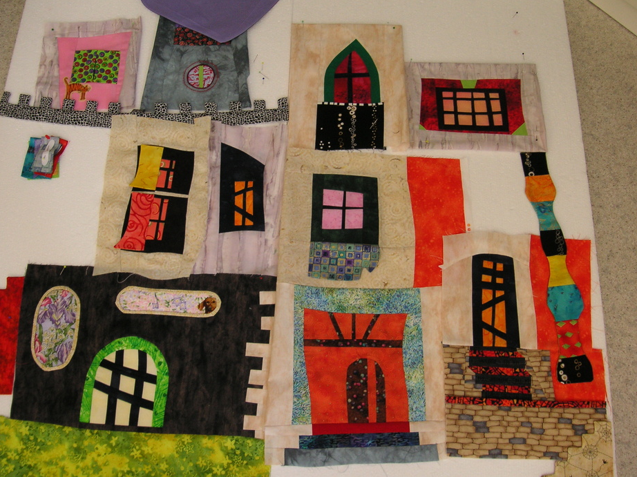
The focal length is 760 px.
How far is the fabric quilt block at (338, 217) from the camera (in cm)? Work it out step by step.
Opposite edges: (346, 151), (346, 287)
Actual size: about 26.1 cm
Size in the image = 287 - 151 = 136 px
Depth = focal length * actual size / size in the image = 760 * 26.1 / 136 = 145.9 cm
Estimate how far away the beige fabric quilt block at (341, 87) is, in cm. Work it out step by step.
Opposite edges: (349, 24), (349, 150)
Actual size: about 27.9 cm
Size in the image = 150 - 24 = 126 px
Depth = focal length * actual size / size in the image = 760 * 27.9 / 126 = 168.3 cm
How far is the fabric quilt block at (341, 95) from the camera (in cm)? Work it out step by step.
Opposite edges: (349, 24), (349, 150)
Actual size: about 27.9 cm
Size in the image = 150 - 24 = 126 px
Depth = focal length * actual size / size in the image = 760 * 27.9 / 126 = 168.3 cm
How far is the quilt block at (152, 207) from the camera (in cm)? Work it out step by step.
Opposite edges: (163, 119), (148, 278)
Actual size: about 31.1 cm
Size in the image = sqrt((163 - 148)^2 + (278 - 119)^2) = 160 px
Depth = focal length * actual size / size in the image = 760 * 31.1 / 160 = 147.7 cm
